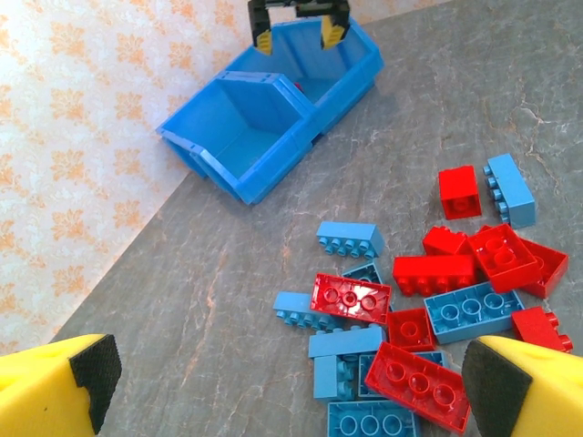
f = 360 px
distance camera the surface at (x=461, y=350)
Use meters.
0.274 m

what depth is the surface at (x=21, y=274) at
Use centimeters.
54.1 cm

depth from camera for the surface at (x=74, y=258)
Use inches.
23.2 in

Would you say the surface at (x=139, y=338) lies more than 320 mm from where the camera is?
Yes

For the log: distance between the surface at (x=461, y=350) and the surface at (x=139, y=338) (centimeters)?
38.3 cm

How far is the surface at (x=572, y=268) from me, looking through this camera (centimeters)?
27.3 cm

